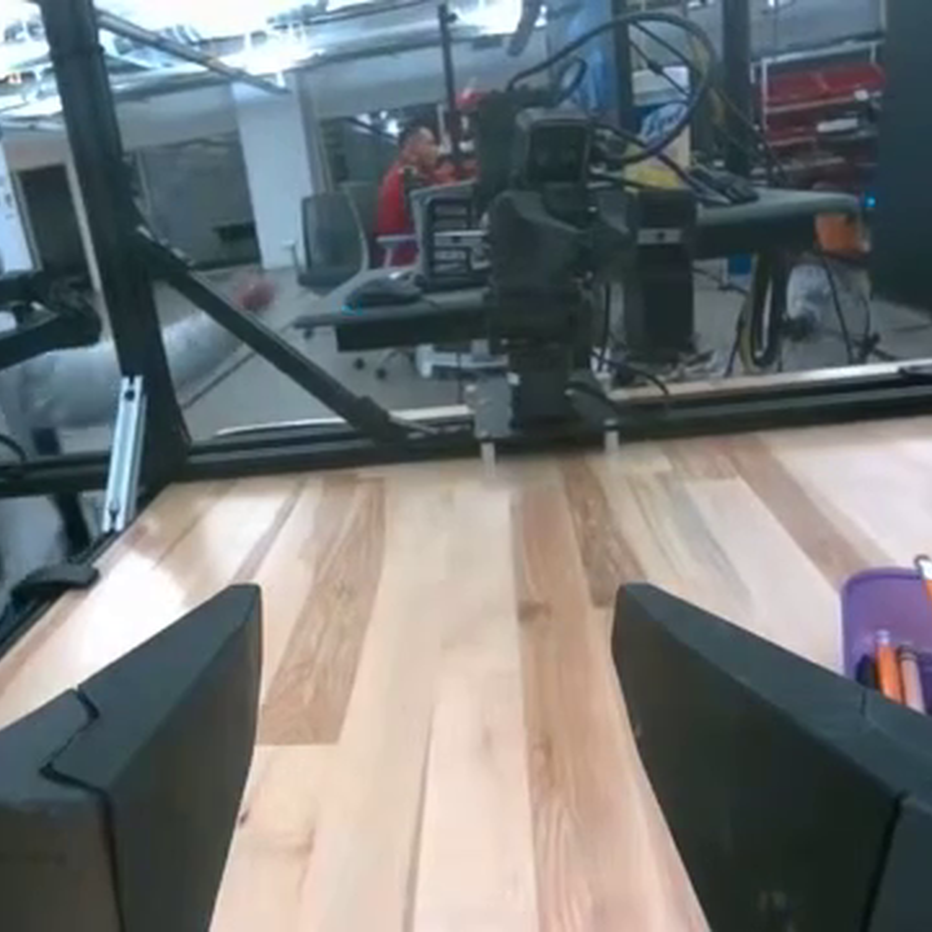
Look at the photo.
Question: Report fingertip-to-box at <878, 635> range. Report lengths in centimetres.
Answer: 36.9 centimetres

